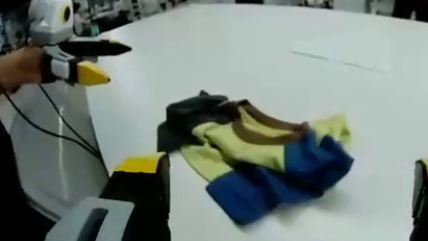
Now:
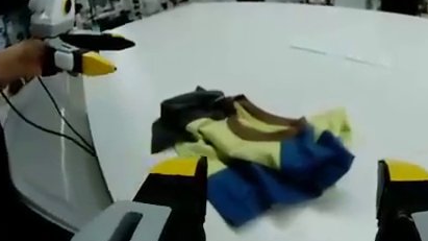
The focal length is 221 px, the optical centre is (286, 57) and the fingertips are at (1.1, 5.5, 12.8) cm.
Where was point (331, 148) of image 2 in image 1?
[332, 151]
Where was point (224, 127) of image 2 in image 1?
[229, 131]
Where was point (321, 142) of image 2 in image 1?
[323, 146]
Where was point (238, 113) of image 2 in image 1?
[243, 117]
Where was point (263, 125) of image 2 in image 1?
[268, 130]
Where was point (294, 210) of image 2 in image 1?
[297, 209]
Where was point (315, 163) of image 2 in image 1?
[318, 166]
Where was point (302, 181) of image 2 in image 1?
[307, 183]
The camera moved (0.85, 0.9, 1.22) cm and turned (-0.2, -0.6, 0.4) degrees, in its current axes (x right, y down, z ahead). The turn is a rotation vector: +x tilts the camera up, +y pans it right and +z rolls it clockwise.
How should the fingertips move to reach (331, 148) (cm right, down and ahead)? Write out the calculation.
Same point in image 1: (332, 151)
Lens distortion: too large to triangulate
Depth by eye ≈ 21.7 cm
Right of the camera ≈ 4.8 cm
Down from the camera ≈ 9.6 cm
Offset = (right, down, depth) - fingertips = (4.8, 9.6, 21.7) - (1.1, 5.5, 12.8) = (3.7, 4.1, 8.9) cm
Between the fingers? no
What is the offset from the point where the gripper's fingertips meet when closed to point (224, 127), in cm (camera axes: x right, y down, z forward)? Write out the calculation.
Same point in image 1: (229, 131)
Lens distortion: small
With the camera's turn undone = (229, 131) rotated by (0.2, 0.6, -0.4) degrees = (232, 130)
Shift in x = 232 - 224 = 8 px, too small to triangulate
Depth by eye ≈ 29.4 cm
Right of the camera ≈ -8.9 cm
Down from the camera ≈ 10.0 cm
Offset = (right, down, depth) - fingertips = (-8.9, 10.0, 29.4) - (1.1, 5.5, 12.8) = (-10.0, 4.5, 16.6) cm
Between the fingers? no
